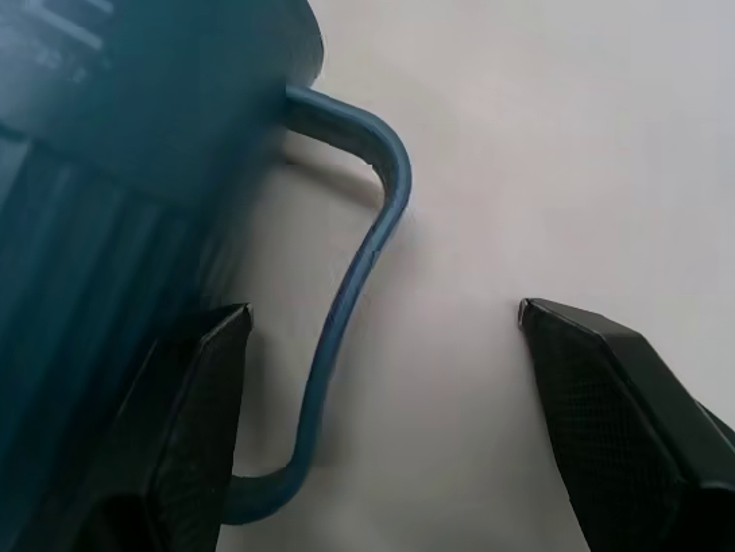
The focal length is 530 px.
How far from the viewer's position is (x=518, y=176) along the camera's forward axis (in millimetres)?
108

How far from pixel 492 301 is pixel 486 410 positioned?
0.81 inches

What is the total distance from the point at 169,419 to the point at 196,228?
0.028 m

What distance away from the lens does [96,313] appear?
0.068m

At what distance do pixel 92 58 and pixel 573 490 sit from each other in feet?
0.297

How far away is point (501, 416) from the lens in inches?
3.86

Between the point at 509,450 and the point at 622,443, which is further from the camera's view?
the point at 509,450

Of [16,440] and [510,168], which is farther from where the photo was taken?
[510,168]

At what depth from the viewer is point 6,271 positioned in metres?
0.061

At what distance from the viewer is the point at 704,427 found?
6.1cm

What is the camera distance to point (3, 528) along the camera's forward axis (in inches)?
2.59

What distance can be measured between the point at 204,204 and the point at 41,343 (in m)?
0.028

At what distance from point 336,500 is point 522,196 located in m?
0.069

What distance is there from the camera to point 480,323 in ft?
0.336

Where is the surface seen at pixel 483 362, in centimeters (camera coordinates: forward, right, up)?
(10.1, 2.2, -1.6)

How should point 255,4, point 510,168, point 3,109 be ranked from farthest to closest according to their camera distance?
point 510,168
point 255,4
point 3,109

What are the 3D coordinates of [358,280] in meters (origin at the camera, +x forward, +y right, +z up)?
(0.086, -0.002, -0.001)

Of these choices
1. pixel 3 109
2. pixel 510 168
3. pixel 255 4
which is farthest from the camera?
pixel 510 168

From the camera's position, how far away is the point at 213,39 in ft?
0.251

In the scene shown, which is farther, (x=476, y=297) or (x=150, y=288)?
(x=476, y=297)

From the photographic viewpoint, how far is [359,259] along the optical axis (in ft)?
0.286

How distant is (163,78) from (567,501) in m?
0.094

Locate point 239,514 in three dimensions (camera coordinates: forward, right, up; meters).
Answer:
(0.083, -0.020, -0.037)
